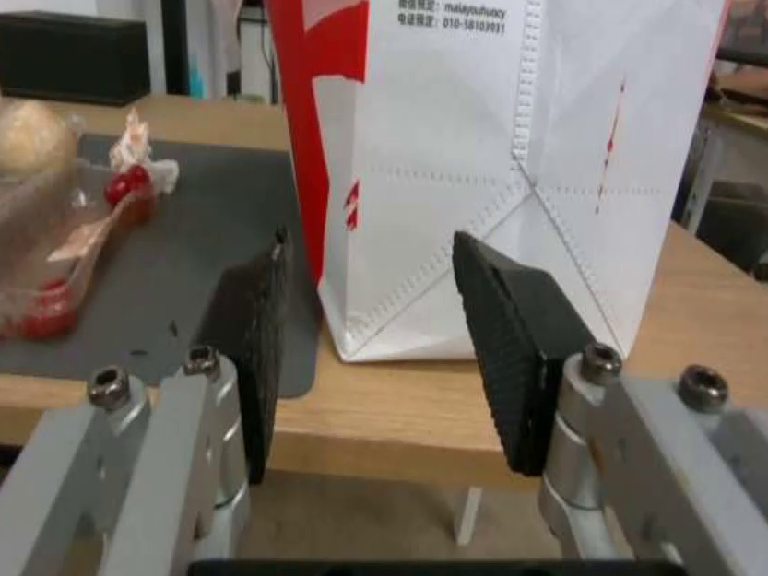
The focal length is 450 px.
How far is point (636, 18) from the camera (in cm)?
24.2
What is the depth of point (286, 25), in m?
0.29
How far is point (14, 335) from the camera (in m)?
0.28
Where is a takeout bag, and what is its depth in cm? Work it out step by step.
Location: (490, 122)
Endpoints: (292, 149), (688, 149)
Size in the image = 688 - 292 = 396 px
Physical size: about 24.4 cm
Depth = focal length * physical size / size in the image = 450 * 24.4 / 396 = 27.7 cm
